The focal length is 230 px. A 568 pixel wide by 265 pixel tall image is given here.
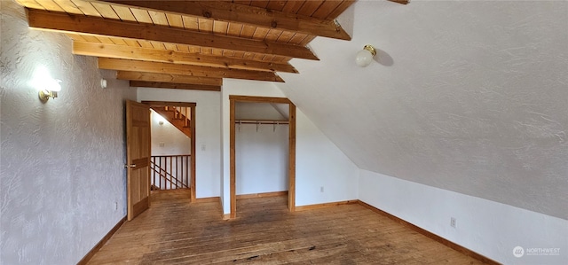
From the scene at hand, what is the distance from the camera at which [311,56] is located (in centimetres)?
235

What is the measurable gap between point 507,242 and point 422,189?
3.28 ft

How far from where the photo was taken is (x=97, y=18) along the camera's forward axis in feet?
5.93

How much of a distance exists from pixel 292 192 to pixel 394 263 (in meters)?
1.92

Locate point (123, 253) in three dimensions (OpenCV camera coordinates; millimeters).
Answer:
(-1821, 1382, 2605)

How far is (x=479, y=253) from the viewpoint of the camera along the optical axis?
254 centimetres

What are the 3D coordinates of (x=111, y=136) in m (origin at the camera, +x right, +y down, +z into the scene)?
(-2.34, 0.06, 3.10)

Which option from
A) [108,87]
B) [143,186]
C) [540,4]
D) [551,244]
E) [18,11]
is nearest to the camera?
[540,4]

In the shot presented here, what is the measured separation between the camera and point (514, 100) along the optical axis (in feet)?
4.61

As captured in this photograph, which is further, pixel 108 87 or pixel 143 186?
pixel 143 186

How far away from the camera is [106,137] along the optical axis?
297 centimetres

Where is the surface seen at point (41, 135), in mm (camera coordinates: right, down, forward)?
(-1884, 21, 1779)

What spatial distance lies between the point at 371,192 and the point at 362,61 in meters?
3.10

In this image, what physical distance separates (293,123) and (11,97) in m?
3.17

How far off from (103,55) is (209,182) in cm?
287

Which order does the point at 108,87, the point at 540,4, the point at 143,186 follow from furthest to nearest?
the point at 143,186 → the point at 108,87 → the point at 540,4

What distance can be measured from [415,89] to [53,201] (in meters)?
3.14

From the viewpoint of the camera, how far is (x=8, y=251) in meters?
1.47

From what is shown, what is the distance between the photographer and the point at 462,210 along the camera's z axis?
8.89 feet

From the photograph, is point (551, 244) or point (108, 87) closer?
point (551, 244)

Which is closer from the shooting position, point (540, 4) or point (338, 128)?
point (540, 4)

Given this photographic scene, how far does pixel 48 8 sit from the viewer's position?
1660 millimetres

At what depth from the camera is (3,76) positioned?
142cm
